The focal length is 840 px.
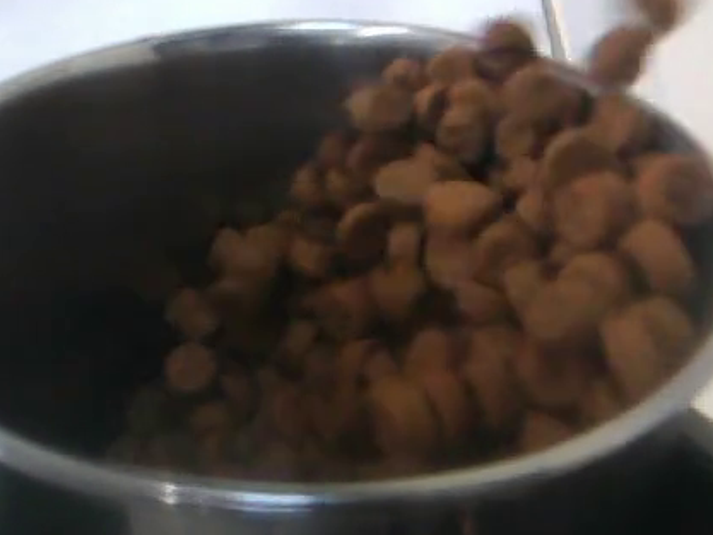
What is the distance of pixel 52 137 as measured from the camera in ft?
0.402

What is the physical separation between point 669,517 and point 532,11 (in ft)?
1.108

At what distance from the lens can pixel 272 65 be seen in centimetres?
13.4

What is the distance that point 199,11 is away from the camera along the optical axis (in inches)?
13.56

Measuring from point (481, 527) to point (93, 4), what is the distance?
12.16 inches

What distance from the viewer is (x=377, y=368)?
0.351 ft

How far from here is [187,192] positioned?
0.136 meters

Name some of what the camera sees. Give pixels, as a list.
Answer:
- kibble [464,313]

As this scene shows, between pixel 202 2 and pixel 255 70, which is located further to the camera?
pixel 202 2

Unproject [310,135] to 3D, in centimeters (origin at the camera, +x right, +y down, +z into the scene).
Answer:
(-0.8, -2.2, 13.9)

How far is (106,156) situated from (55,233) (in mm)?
14

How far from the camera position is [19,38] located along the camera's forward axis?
1.062 ft

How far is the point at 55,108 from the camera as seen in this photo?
0.398ft

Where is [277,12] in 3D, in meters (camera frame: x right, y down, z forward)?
(-0.034, -0.109, 0.355)

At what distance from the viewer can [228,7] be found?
348mm

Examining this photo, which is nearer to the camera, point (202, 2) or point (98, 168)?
point (98, 168)
